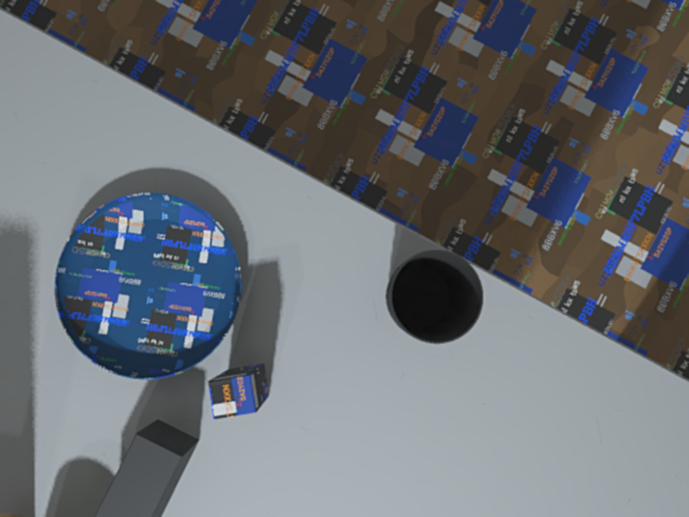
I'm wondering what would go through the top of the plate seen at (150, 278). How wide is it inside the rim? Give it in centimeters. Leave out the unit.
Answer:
13.3
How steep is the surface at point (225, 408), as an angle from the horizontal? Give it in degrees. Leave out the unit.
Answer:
0
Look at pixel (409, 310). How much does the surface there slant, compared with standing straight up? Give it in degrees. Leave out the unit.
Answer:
90
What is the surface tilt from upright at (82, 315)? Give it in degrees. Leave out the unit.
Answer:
61
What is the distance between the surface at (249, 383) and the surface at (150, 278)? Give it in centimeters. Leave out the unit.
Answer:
12.7
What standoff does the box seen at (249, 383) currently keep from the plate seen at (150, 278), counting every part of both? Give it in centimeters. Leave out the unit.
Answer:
1.5
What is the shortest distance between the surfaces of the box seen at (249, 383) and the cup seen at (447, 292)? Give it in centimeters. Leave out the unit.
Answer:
9.7
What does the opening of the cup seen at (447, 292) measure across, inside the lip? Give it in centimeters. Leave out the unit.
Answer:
5.4
